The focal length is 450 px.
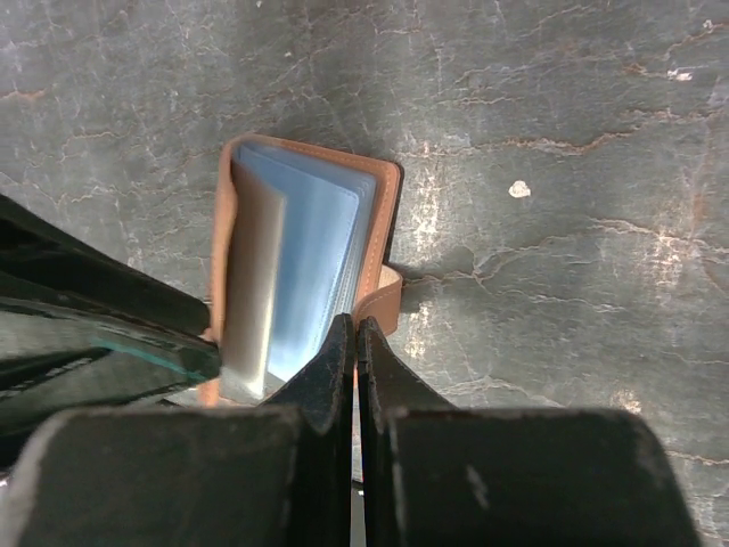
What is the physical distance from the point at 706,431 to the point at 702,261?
0.058 metres

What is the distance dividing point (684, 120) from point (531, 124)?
0.044 m

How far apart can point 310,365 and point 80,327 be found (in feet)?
0.233

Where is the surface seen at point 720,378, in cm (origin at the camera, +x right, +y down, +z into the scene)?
(11.7, 3.4, 14.4)

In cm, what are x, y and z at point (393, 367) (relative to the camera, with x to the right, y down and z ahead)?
(0.7, 2.1, 10.1)

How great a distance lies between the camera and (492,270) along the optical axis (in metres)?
0.170

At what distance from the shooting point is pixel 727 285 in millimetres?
138

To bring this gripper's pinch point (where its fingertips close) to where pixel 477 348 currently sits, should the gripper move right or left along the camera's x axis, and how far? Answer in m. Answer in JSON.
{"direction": "right", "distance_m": 0.049}

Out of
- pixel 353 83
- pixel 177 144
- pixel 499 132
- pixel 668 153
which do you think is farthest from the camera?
pixel 177 144

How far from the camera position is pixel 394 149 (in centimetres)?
17.8

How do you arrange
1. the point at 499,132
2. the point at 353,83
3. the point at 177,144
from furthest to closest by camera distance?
1. the point at 177,144
2. the point at 353,83
3. the point at 499,132

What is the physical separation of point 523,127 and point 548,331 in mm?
74

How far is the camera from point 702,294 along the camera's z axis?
0.141 m

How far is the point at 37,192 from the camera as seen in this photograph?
0.978 ft

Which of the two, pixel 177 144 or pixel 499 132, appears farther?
pixel 177 144

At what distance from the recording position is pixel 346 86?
0.181 m

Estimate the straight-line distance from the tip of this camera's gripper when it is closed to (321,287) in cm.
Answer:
4.3

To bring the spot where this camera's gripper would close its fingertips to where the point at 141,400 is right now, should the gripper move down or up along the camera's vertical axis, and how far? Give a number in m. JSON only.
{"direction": "down", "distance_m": 0.023}

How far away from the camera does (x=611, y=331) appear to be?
0.156m

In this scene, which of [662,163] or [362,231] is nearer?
[662,163]

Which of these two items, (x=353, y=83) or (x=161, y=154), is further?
(x=161, y=154)

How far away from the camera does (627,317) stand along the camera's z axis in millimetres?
153

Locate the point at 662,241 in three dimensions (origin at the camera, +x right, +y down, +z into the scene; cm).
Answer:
(9.7, -1.1, 14.3)

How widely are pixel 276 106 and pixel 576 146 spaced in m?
0.125

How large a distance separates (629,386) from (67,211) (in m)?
0.324

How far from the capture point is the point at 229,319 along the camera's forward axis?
7.84 inches

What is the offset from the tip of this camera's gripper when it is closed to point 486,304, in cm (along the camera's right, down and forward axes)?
(5.1, -0.6, 2.5)
